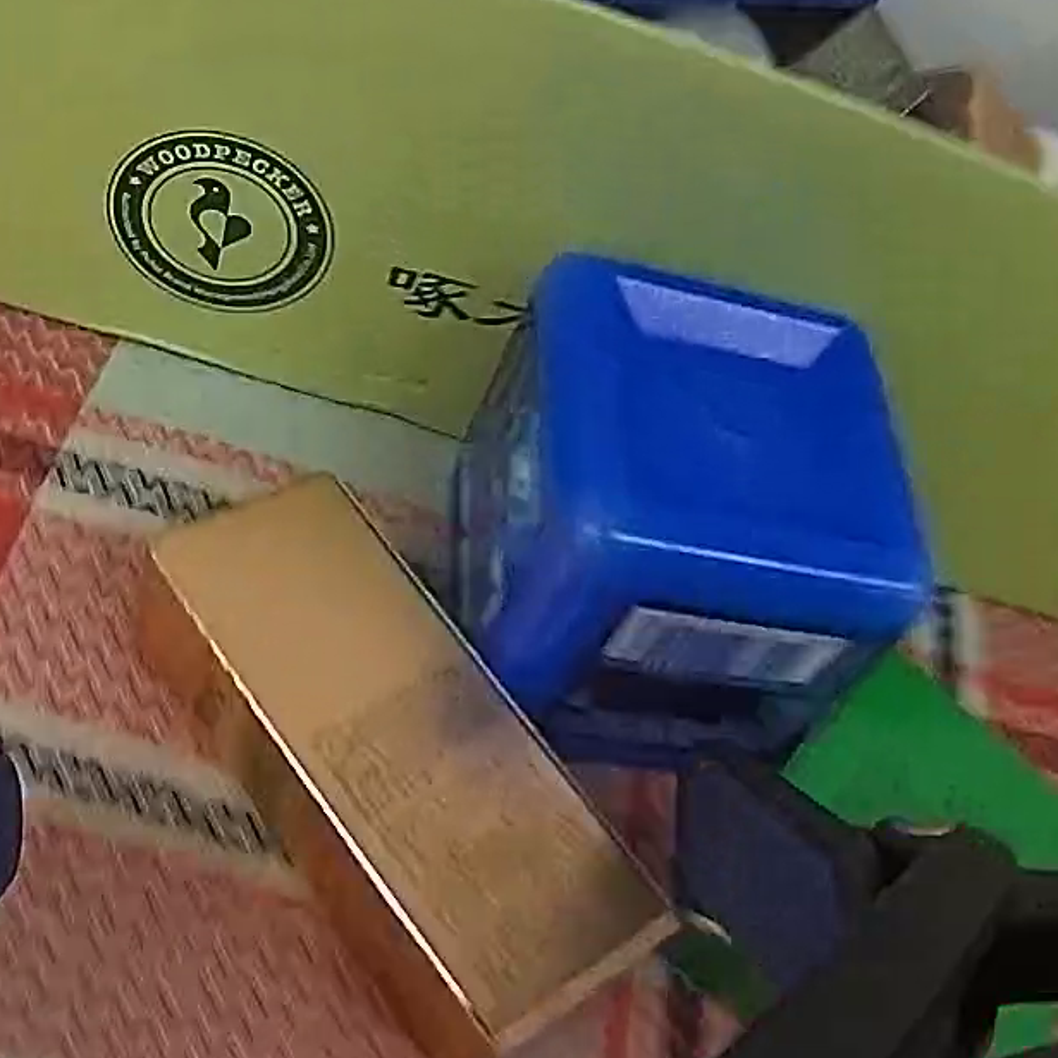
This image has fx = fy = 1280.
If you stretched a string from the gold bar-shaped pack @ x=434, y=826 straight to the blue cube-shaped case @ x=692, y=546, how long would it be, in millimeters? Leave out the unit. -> 47
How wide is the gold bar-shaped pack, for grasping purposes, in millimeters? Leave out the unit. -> 35
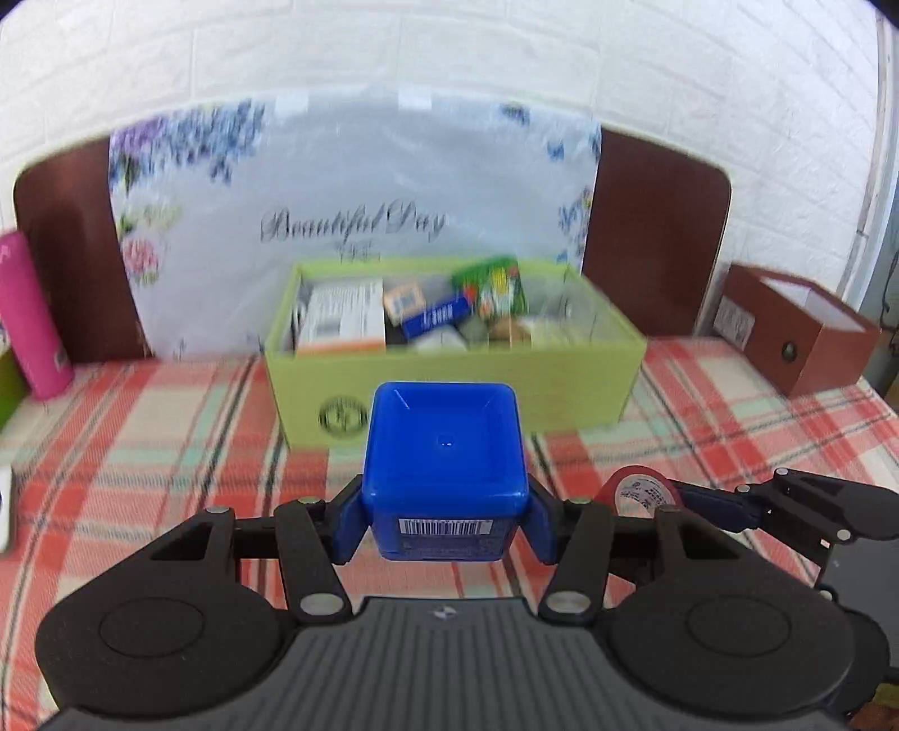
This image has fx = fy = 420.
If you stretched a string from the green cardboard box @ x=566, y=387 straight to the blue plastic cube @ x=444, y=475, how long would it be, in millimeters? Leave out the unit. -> 204
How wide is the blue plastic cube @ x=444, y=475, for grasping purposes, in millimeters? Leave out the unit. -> 52
